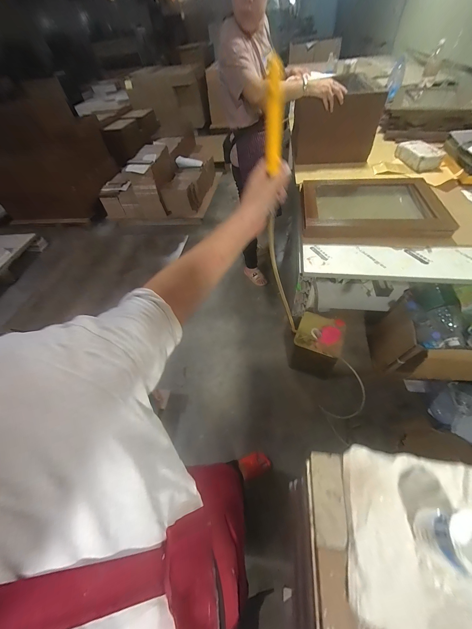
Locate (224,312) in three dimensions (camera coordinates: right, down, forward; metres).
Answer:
(-0.091, -0.015, 1.797)

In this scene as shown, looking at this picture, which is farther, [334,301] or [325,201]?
[334,301]

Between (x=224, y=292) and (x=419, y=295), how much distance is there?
1256 millimetres

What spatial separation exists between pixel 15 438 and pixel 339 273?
78.8cm

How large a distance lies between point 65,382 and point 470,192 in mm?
1446

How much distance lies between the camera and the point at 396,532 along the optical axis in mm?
336

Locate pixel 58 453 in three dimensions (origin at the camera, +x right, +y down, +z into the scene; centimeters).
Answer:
(-11.1, 8.7, 14.3)

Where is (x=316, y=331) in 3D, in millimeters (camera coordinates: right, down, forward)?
(440, 92, 1252)

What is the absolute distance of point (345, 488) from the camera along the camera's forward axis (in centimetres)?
37.5

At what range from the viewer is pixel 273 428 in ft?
4.068

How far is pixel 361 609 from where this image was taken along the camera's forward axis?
0.293 meters

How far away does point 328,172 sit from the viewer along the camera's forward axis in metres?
1.156

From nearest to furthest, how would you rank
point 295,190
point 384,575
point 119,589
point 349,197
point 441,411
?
point 119,589
point 384,575
point 349,197
point 441,411
point 295,190

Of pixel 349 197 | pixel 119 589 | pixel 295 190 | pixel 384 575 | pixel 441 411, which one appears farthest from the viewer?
pixel 295 190

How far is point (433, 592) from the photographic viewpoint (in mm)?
304

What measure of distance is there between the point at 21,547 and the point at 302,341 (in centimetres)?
121.4

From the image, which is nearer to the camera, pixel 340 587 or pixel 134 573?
pixel 134 573

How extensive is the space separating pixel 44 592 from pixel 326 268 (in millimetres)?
799

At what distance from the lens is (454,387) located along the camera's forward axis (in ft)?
4.288

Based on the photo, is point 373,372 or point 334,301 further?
point 373,372

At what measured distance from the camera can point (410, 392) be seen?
1.366m

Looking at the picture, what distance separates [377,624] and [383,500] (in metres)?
0.131

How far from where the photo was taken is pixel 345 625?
294mm
